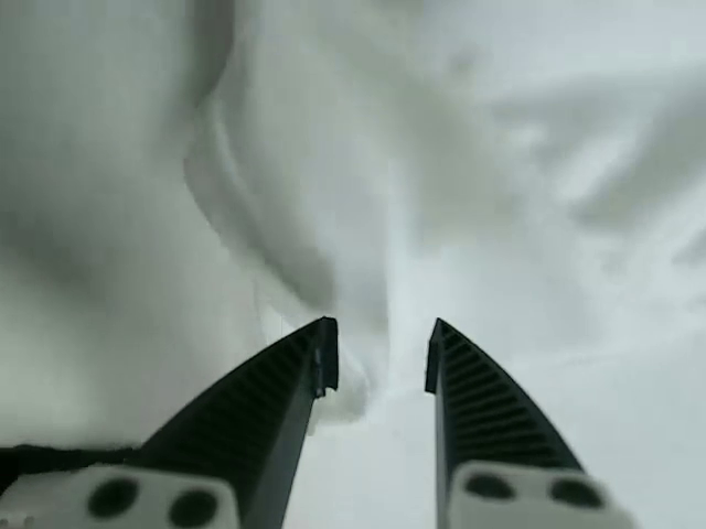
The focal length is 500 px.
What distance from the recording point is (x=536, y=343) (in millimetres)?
166

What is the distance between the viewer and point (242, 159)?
0.142 metres

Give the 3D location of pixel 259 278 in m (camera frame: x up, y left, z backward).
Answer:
(-0.007, 0.027, -0.157)

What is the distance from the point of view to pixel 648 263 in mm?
153

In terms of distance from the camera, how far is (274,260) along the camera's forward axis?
0.505 feet

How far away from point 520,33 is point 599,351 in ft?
0.341

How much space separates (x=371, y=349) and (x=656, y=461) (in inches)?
4.59

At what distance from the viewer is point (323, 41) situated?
13.0 centimetres

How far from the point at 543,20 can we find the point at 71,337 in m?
0.172

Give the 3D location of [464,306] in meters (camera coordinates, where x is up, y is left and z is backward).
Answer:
(-0.016, -0.038, -0.161)

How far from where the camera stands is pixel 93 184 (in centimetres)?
14.7

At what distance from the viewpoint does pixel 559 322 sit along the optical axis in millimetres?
162

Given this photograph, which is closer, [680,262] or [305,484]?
[680,262]

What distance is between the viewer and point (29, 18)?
12.9cm

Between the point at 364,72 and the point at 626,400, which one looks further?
the point at 626,400

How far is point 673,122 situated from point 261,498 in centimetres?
13.7

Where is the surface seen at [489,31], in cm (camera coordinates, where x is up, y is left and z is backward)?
(5.7, -3.6, -12.6)

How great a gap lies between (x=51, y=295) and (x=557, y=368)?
6.65 inches

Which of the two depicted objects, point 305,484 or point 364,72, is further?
point 305,484

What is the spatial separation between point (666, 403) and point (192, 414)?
163mm

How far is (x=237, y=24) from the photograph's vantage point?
0.422 feet
